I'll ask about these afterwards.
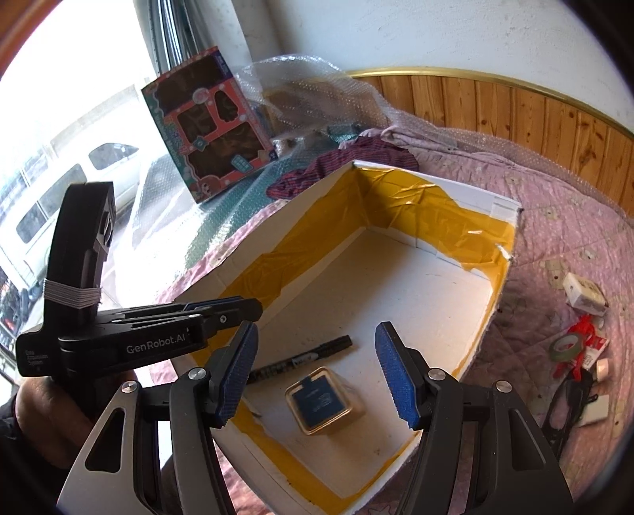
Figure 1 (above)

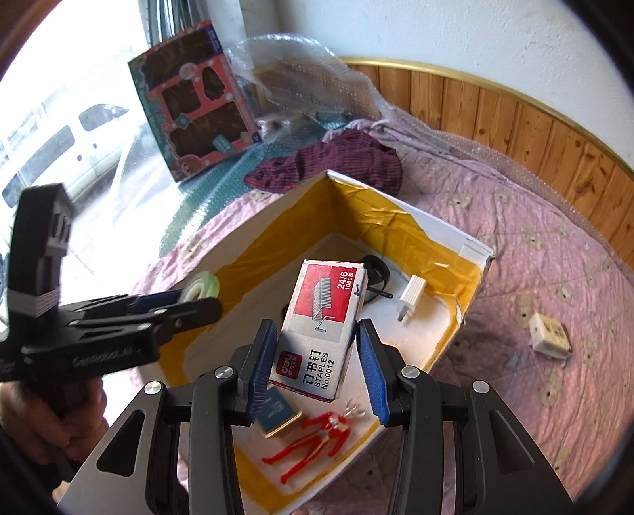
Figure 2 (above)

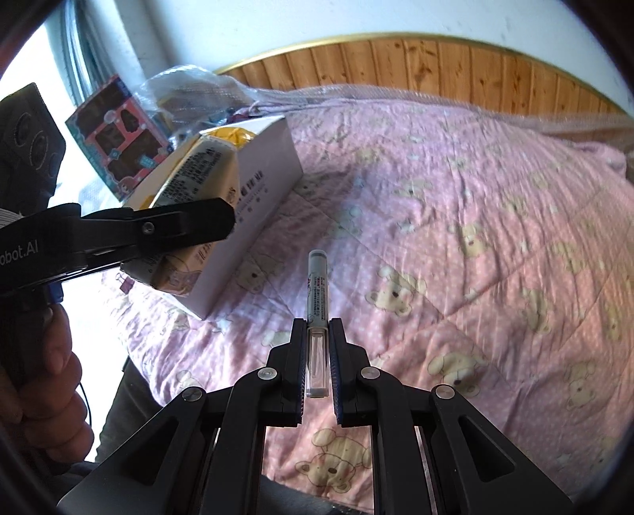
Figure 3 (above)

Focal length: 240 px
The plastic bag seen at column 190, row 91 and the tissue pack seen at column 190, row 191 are 96cm apart.
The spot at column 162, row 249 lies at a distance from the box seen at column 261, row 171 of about 27cm.
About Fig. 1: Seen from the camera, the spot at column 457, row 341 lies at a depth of 22cm.
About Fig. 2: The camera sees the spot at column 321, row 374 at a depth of 10cm.
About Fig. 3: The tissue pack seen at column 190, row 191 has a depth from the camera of 9cm.
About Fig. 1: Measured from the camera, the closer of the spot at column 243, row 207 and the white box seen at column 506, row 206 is the white box seen at column 506, row 206.
